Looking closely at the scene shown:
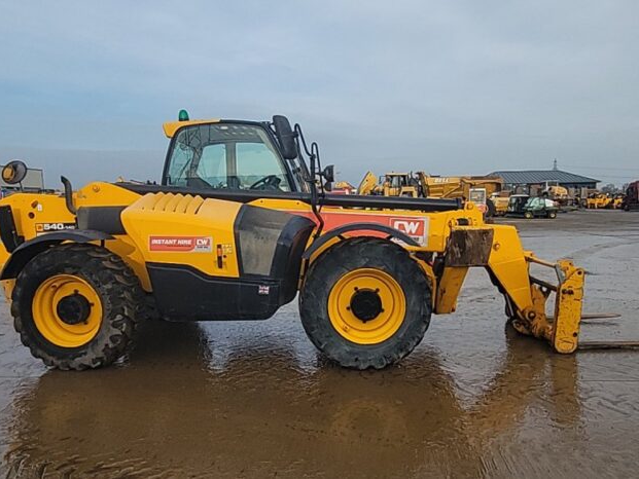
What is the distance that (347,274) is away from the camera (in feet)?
13.3

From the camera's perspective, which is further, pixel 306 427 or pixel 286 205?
pixel 286 205

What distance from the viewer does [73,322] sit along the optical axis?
4096mm

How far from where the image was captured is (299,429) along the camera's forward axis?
3.18m

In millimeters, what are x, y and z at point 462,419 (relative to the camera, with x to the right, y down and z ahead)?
(913, 1152, 3289)

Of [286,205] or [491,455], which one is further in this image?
[286,205]

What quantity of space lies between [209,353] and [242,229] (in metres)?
1.36

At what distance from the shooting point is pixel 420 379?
3.96m

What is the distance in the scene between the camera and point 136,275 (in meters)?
4.28

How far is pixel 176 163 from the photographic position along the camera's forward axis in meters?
4.81

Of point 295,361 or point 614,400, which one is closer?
point 614,400

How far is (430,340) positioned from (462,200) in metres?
1.39

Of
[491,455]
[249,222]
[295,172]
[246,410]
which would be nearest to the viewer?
[491,455]

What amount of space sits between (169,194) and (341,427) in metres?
2.36

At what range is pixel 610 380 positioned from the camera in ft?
12.8

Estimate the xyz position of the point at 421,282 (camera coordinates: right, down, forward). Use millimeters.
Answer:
(793, 332, 4011)

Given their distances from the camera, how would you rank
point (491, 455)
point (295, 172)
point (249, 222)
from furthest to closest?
1. point (295, 172)
2. point (249, 222)
3. point (491, 455)

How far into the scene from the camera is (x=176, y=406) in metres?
3.51

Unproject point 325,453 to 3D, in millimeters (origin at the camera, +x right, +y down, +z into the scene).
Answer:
(35, 1196, 2883)

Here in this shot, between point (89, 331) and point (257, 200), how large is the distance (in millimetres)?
1724

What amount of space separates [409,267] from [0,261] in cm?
363

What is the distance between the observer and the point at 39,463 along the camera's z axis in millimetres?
2820

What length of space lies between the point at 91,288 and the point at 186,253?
83 cm
